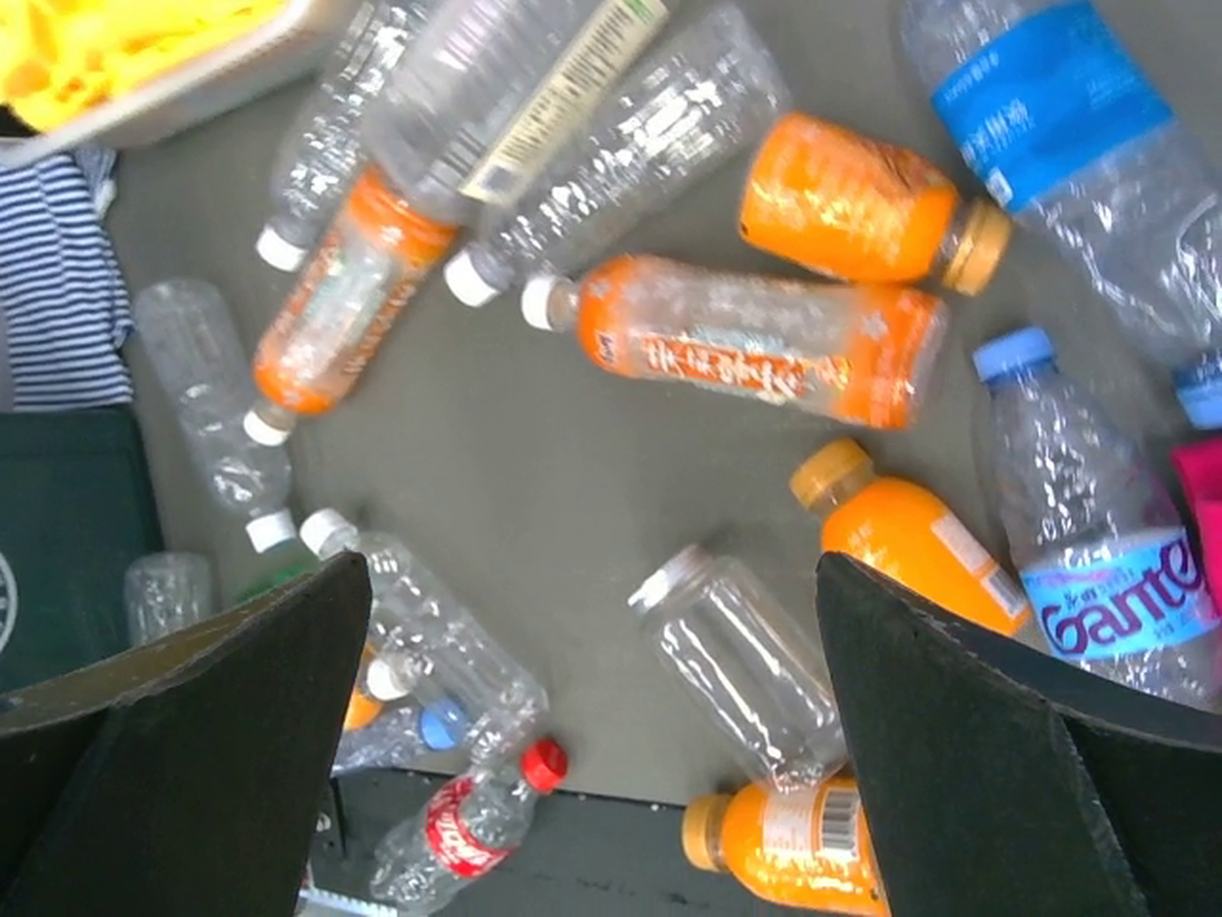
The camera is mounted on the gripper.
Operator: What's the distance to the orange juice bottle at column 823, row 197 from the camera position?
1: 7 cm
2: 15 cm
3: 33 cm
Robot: 3
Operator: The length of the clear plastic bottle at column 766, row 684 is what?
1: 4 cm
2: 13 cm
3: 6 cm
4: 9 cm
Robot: 2
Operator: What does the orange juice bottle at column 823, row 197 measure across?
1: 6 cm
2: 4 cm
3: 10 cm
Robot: 1
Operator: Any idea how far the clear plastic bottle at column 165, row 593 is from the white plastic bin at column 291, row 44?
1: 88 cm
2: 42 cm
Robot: 2
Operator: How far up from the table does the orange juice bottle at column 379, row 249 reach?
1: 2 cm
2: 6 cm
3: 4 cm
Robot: 2
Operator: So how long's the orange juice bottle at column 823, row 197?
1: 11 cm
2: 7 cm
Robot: 1
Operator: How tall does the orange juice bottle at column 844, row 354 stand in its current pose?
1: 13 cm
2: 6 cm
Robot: 2
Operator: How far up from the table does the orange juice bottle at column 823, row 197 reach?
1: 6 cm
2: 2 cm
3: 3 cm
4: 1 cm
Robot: 1
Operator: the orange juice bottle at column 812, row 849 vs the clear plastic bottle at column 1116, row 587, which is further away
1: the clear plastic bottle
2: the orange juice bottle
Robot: 2
